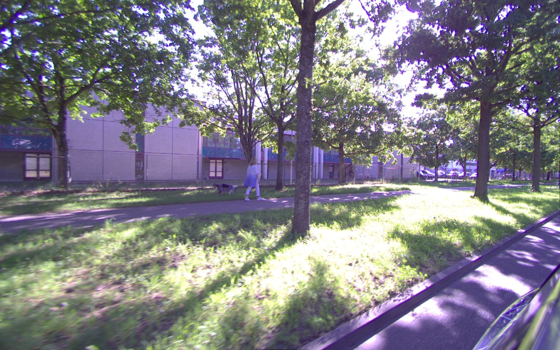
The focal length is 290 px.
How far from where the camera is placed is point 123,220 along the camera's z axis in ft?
20.9

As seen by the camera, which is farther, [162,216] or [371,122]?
[371,122]

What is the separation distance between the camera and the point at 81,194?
11085 mm

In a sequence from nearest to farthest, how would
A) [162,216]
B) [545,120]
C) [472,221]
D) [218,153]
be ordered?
[162,216] < [472,221] < [545,120] < [218,153]

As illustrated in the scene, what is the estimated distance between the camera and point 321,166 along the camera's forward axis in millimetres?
45662

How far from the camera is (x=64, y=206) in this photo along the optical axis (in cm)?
801

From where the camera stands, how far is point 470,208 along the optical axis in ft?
34.8

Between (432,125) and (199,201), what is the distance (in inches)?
1473

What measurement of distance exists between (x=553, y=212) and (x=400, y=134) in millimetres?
11553

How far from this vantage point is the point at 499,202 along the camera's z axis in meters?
12.1

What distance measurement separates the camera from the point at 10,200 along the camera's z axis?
8.88 meters

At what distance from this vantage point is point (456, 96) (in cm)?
1199

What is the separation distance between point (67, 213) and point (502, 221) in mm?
11466

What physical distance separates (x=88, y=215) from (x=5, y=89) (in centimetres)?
905

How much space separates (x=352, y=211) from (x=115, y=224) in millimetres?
6543

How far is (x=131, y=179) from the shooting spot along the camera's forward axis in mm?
25382

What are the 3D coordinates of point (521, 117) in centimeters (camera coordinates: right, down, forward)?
(1822, -388, 2155)

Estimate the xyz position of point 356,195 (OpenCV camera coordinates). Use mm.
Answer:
(3874, 1112, 13894)

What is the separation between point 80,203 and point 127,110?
8110 millimetres

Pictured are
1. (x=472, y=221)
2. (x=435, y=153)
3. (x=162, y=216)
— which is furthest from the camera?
(x=435, y=153)

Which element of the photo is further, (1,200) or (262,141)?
(262,141)

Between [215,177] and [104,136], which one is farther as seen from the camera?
[215,177]

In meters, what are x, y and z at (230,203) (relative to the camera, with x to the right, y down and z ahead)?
(-1.56, 1.06, 9.88)
